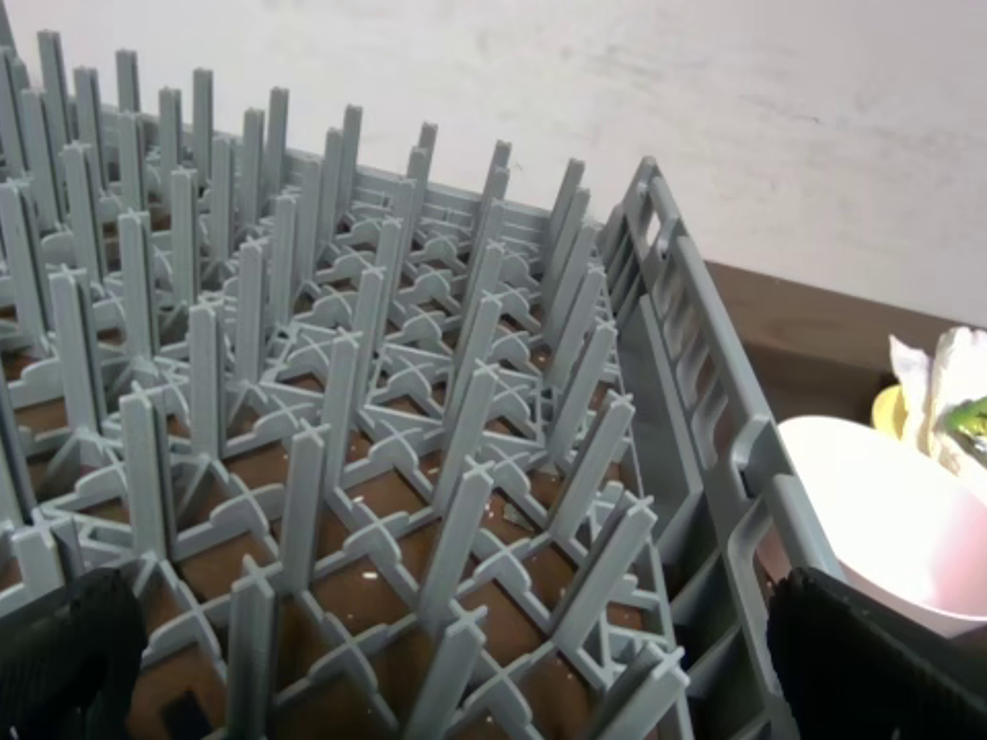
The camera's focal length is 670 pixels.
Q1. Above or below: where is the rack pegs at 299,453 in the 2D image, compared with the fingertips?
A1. In the 2D image, the rack pegs at 299,453 is above the fingertips.

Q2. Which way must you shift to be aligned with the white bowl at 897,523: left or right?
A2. With the gripper as reference, the white bowl at 897,523 sits to the right.

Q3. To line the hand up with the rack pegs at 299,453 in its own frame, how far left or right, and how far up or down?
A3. The in-plane displacement from the gripper axis to the rack pegs at 299,453 amounts to 4.4 cm to the left and 3.9 cm down.

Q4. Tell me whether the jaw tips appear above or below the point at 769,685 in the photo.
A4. The jaw tips appear above the point at 769,685 in the photo.

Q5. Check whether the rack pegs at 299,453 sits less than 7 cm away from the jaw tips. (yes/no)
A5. no

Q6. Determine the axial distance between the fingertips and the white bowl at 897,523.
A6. Looking down the gripper's axis, the fingertips are behind the white bowl at 897,523 by 20.0 cm.

